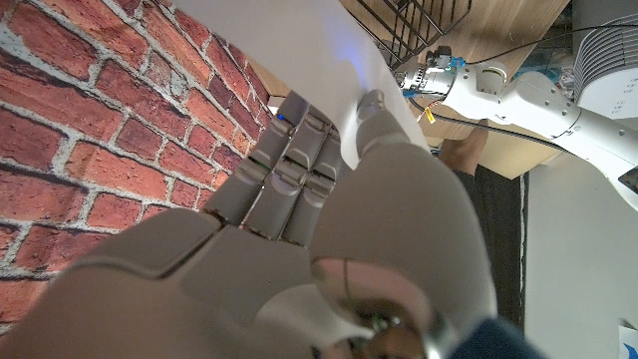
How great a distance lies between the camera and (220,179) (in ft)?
2.278

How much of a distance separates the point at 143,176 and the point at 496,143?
6.269 ft

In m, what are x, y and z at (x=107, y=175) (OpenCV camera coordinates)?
(-0.389, -0.021, 0.403)

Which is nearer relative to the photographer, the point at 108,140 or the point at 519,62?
the point at 108,140

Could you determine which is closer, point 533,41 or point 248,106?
point 533,41

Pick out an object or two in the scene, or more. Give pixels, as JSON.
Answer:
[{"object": "white file", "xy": [298, 50]}]

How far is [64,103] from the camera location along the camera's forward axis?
339 mm

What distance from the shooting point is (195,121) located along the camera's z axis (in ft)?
1.861

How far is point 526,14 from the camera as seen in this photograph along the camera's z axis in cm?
40.2

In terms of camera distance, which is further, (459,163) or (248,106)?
(459,163)

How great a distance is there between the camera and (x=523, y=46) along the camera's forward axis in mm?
453

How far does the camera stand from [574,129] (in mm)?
389

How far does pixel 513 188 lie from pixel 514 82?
6.022 ft

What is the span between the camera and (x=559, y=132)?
0.400m

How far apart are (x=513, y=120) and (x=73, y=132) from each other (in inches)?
29.86

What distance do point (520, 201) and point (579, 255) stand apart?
0.598 meters

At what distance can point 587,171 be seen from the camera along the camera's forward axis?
1278 mm

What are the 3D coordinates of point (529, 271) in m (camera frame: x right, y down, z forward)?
(1.471, 0.553, 1.585)
